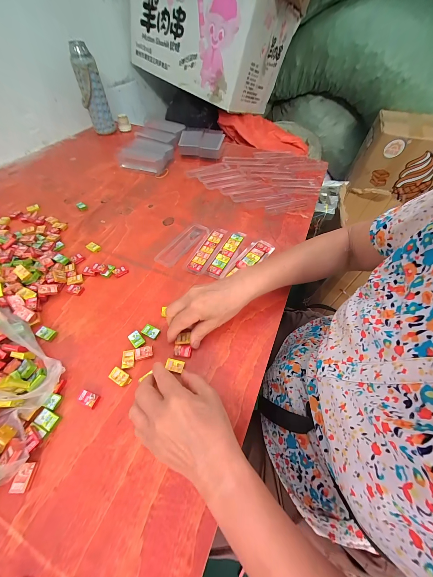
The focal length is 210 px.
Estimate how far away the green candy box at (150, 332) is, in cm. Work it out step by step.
Opposite edges: (143, 327), (158, 335)
Actual size ≈ 2.7 cm
Size in the image = √((158 - 143)² + (335 - 327)²) = 17 px
Distance = focal length · actual size / size in the image = 210 · 2.7 / 17 = 33.4 cm
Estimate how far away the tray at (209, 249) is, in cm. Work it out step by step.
Opposite edges: (219, 229), (192, 272)
Actual size ≈ 10.6 cm
Size in the image = √((219 - 192)² + (272 - 229)²) = 51 px
Distance = focal length · actual size / size in the image = 210 · 10.6 / 51 = 43.6 cm
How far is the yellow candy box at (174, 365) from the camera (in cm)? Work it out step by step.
Opposite edges: (165, 363), (183, 368)
Actual size ≈ 2.7 cm
Size in the image = √((183 - 165)² + (368 - 363)²) = 19 px
Distance = focal length · actual size / size in the image = 210 · 2.7 / 19 = 29.8 cm
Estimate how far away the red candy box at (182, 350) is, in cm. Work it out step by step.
Opposite edges: (173, 351), (191, 351)
Actual size ≈ 2.7 cm
Size in the image = 191 - 173 = 18 px
Distance = focal length · actual size / size in the image = 210 · 2.7 / 18 = 31.5 cm
